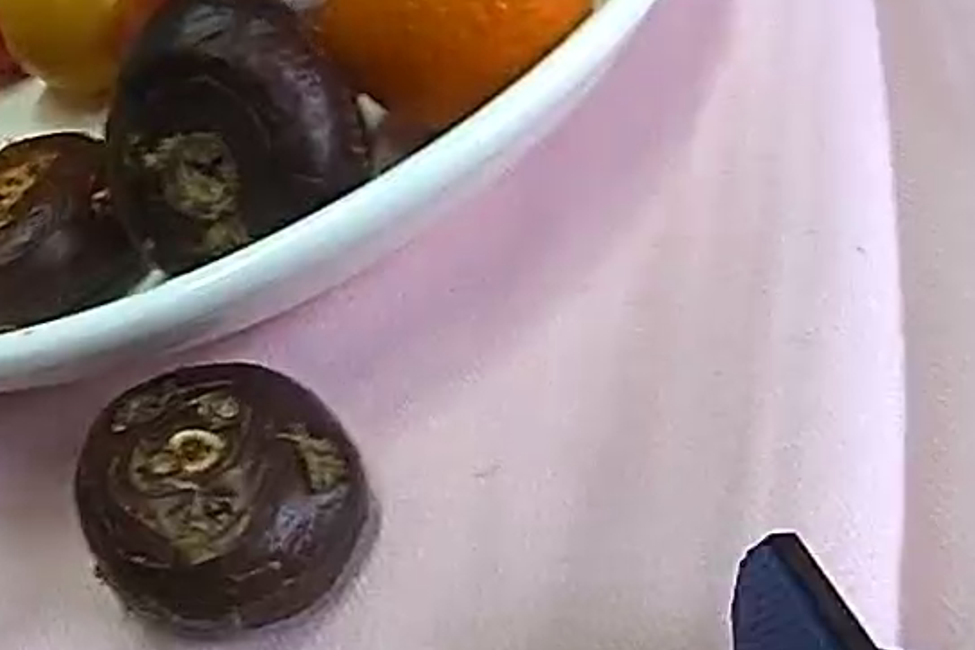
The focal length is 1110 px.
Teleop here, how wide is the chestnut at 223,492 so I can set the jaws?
approximately 38 millimeters

